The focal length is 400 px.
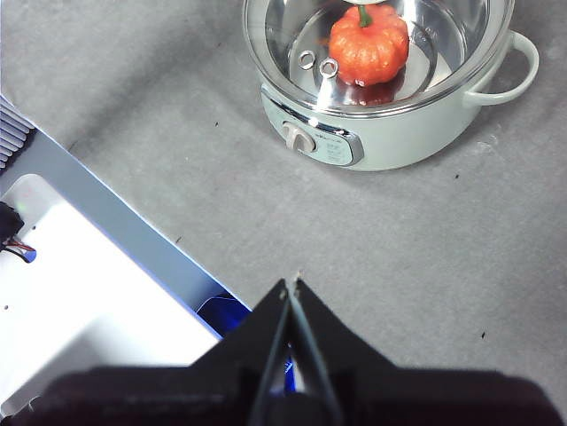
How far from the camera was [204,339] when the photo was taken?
0.436m

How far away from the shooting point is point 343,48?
40.2 cm

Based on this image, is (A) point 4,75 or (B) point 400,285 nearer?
(B) point 400,285

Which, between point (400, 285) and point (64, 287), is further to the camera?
point (64, 287)

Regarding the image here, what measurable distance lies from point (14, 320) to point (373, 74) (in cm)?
50.3

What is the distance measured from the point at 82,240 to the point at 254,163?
0.234 m

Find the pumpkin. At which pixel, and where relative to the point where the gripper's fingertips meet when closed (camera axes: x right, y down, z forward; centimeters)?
(369, 46), offset (7.8, -18.7, 25.8)

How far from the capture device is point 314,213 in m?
0.458

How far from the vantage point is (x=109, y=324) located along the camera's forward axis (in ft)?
1.504

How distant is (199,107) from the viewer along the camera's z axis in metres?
0.533

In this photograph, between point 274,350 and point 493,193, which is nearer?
point 274,350

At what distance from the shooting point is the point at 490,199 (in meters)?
0.424

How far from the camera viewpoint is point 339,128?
1.169 ft

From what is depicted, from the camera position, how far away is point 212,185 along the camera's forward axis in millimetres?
495

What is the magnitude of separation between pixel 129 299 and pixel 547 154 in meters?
0.488

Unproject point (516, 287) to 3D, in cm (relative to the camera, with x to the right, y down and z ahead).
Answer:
(22.1, 7.5, 39.3)

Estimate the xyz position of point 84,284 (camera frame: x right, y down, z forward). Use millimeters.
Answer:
(-245, 87, 479)

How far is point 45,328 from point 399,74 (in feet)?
1.666
